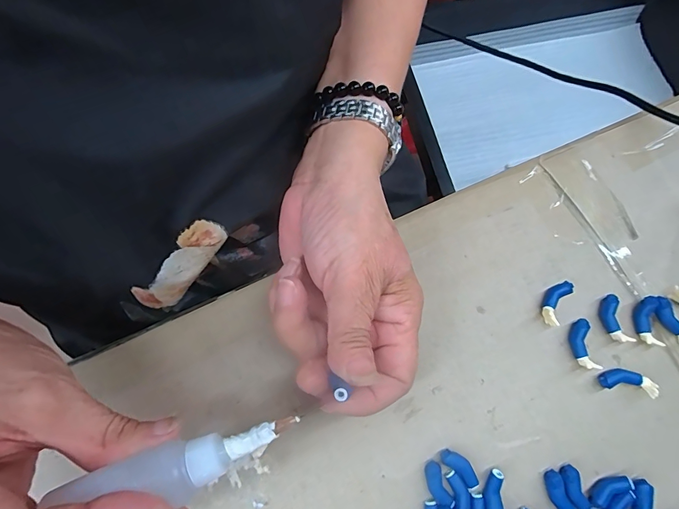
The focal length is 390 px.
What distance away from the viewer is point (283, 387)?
8.86 inches

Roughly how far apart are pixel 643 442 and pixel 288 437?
204 millimetres

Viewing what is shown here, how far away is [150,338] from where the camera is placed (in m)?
0.241

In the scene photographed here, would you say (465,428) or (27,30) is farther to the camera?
(465,428)

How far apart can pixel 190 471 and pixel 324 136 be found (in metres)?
0.173

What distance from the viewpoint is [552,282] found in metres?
0.243

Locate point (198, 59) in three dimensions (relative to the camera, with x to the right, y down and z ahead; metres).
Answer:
(-0.060, -0.083, 0.169)

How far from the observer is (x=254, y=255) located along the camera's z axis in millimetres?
254

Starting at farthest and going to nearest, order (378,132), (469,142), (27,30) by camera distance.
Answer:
(469,142), (378,132), (27,30)

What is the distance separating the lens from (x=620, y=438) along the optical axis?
220mm

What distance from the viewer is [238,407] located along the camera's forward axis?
22.3 cm

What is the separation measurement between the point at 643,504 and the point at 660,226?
16.7cm

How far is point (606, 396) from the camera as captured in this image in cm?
22.5

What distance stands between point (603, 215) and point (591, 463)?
0.154m

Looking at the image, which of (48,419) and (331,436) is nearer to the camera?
(48,419)

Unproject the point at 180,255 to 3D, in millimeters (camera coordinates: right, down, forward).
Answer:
(-83, 0, 206)

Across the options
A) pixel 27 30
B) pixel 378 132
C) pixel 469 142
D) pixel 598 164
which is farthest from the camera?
pixel 469 142

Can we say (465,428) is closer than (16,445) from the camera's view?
No

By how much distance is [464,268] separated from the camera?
0.820 feet

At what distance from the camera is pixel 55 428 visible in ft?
0.485

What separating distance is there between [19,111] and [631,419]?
0.332m

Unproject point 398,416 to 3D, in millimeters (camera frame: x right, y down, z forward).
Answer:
(34, 94, 226)

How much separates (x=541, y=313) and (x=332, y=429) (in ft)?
0.470
